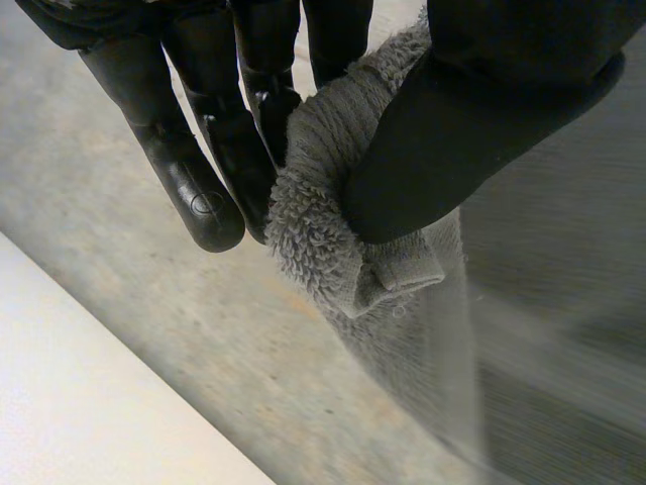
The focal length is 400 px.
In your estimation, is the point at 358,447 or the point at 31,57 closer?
the point at 358,447

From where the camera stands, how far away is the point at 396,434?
1.694 feet

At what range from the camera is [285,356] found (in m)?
0.570

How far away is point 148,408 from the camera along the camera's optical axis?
58.2 cm

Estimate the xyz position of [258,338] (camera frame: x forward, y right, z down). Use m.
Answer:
(0.582, -0.096, 0.137)

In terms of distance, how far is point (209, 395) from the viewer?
59.0 centimetres

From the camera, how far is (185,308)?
617mm

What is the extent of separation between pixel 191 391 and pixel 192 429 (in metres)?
0.054

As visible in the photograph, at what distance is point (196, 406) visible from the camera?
1.935ft

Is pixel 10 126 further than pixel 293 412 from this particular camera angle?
Yes

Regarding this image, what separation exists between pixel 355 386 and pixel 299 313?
12.7 centimetres

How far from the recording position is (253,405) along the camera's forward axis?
1.874 ft

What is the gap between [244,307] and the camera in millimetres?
593

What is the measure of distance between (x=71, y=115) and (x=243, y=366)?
53.2 cm

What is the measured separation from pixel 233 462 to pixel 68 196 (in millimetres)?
517

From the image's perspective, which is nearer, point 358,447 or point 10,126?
point 358,447

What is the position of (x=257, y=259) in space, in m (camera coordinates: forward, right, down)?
(0.596, -0.099, 0.020)

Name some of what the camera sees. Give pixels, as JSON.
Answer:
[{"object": "grey towel", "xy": [323, 212]}, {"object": "counter", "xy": [81, 403]}]
